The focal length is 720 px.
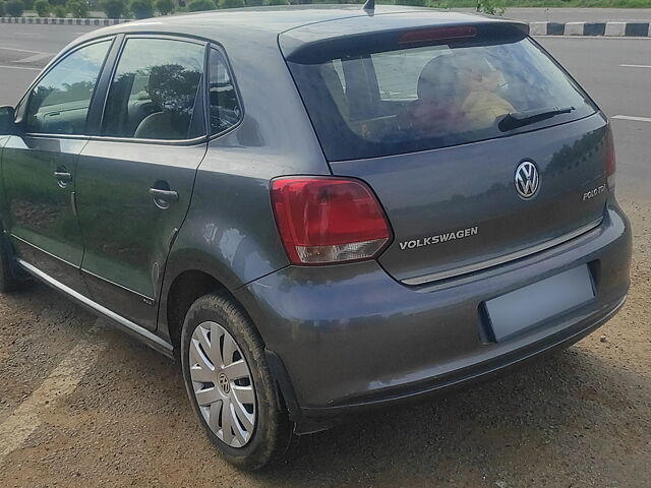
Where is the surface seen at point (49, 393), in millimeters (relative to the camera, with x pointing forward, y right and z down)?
(3352, -1287, 699)

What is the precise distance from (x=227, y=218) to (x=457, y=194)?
781mm

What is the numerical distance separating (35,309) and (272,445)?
2.37m

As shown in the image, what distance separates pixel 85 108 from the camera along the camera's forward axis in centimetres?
347

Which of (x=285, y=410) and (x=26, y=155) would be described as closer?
(x=285, y=410)

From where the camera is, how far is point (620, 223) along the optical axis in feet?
9.49

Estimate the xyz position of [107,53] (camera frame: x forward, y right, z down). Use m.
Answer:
(3.40, -1.03, -0.90)

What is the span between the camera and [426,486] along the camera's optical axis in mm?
2557

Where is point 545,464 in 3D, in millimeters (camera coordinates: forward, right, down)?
(2623, 803, 803)

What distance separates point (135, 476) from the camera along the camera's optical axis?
8.96ft

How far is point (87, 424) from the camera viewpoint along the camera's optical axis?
3.08 metres

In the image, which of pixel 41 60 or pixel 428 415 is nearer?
pixel 428 415

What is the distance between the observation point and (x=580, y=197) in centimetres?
266

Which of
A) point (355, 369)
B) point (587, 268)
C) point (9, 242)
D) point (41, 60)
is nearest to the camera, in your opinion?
point (355, 369)

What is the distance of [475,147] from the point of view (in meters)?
2.41

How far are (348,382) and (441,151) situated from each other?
807 millimetres

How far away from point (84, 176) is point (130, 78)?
1.61 ft

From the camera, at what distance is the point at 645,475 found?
2549 mm

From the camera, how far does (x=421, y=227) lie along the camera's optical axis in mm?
2291

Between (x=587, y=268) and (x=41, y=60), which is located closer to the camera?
(x=587, y=268)

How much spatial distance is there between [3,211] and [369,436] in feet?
8.67

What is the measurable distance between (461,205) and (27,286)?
3.25m

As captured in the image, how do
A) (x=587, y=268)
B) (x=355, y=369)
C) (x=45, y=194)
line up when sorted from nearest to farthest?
(x=355, y=369), (x=587, y=268), (x=45, y=194)
